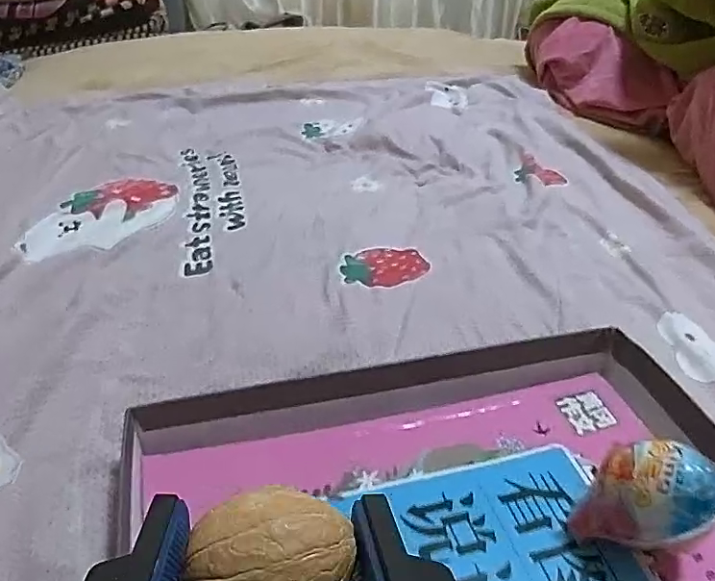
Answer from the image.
Can you tell how far the shallow dark box at (x=656, y=403) is from the camera? Roughly is fine. Answer: 326 millimeters
What is the direct line distance between the foil-wrapped egg at (x=655, y=493) and pixel (x=597, y=549)? Roughly is fine. Answer: 47 millimeters
Camera distance of the tan walnut? Roughly is fine. Answer: 93 millimeters
Find the mauve strawberry-print blanket. Give the pixel, then the depth in mm. Answer: (x=93, y=296), 409 millimeters
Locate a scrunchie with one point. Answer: Not found
